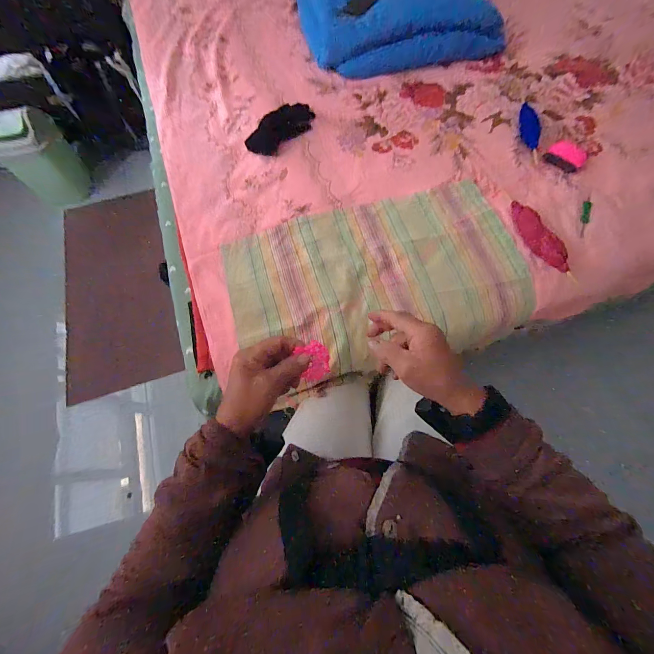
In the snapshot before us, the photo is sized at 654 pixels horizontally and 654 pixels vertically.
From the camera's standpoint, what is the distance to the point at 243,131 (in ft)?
2.74

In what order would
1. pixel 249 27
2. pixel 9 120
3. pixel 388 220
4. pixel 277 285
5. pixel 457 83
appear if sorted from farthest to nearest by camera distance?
pixel 9 120, pixel 249 27, pixel 457 83, pixel 388 220, pixel 277 285

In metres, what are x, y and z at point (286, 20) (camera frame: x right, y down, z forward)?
(-0.143, -1.070, 1.081)

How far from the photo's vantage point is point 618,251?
0.68 meters

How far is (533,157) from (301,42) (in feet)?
2.71

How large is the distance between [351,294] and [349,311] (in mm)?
36

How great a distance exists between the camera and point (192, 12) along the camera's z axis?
43.68 inches

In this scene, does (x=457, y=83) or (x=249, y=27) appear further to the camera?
(x=249, y=27)

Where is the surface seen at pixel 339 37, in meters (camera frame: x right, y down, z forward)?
(0.040, -0.891, 0.952)

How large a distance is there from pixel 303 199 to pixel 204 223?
0.761 feet

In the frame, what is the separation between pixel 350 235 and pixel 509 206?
37.0 centimetres

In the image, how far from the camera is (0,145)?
125.9cm

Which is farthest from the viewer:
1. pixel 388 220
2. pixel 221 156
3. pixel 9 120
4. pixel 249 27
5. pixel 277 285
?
pixel 9 120

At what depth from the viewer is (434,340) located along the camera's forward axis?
33.7 centimetres

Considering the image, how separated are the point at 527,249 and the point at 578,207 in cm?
22.0

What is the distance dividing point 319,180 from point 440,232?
1.033 ft

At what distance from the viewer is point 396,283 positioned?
0.62 m

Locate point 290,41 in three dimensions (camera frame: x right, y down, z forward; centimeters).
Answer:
(-12.1, -94.8, 102.8)

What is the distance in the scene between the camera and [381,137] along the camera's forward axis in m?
0.82

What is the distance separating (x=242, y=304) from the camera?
608 millimetres

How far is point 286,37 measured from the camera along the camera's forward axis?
1.04 m

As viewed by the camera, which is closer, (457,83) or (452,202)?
(452,202)

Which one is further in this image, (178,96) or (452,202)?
(178,96)
